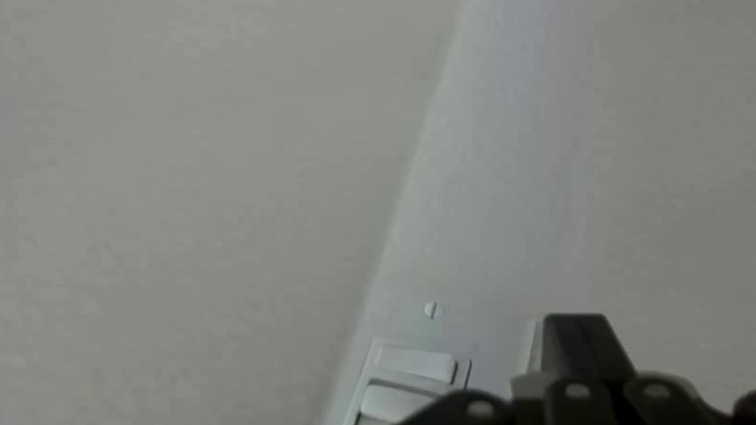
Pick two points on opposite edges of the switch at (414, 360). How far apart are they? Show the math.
Real span ≈ 2.6 cm
Edge pixels: (379, 352), (455, 370)
Span in the image = √((455 - 379)² + (370 - 352)²) = 78 px
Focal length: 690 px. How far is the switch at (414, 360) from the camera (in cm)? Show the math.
Depth = focal length × real span / span in the image = 690 × 2.6 / 78 = 23.0 cm
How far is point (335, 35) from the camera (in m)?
0.26
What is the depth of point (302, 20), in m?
0.27
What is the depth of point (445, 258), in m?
0.25
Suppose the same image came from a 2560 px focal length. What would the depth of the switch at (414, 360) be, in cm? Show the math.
Depth = focal length × real span / span in the image = 2560 × 2.6 / 78 = 85.3 cm
